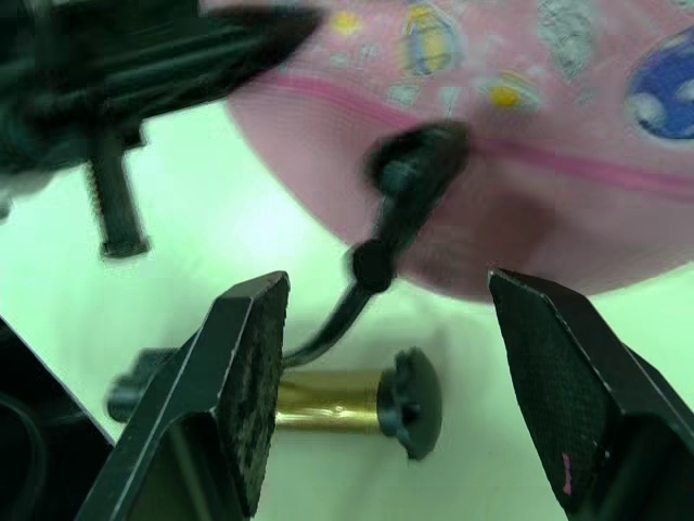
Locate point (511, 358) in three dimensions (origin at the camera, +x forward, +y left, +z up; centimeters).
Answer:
(9.3, -3.6, -2.2)

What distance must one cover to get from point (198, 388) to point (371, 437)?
180 millimetres

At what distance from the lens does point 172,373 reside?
6.4cm

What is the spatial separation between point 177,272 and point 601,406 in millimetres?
271

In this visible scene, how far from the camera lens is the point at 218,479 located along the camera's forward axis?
63mm

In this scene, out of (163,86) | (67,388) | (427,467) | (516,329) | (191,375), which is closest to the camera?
(191,375)

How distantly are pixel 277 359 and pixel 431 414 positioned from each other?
119 millimetres

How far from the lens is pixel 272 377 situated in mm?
84

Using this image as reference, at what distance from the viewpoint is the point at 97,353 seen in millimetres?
306

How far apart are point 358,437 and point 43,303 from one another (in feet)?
0.912

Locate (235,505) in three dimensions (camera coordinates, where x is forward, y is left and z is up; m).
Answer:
(0.066, 0.017, -0.039)

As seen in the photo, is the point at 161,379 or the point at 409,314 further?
the point at 409,314

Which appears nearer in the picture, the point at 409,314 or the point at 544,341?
the point at 544,341

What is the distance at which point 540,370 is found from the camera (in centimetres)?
7.6

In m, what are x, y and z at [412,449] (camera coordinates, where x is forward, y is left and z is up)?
(0.181, -0.028, -0.082)

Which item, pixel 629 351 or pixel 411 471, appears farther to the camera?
pixel 411 471

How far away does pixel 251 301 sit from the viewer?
7.5 centimetres

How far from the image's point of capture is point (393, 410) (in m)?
0.179

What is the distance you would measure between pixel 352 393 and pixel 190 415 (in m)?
0.146

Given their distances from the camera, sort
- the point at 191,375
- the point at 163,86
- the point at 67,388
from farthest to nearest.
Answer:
the point at 67,388 → the point at 163,86 → the point at 191,375

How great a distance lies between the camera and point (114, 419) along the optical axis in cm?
24.9

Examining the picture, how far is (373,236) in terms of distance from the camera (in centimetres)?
10.2

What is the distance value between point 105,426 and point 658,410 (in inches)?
13.19
